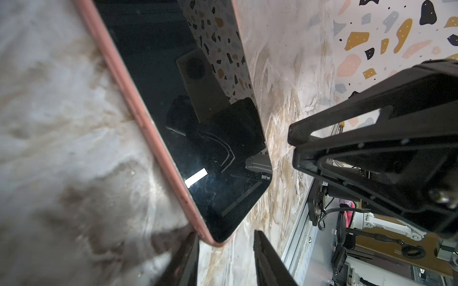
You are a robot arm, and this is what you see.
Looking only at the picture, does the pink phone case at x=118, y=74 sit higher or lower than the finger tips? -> Higher
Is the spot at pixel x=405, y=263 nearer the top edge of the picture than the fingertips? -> Nope
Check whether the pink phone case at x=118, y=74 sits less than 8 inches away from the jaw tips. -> Yep
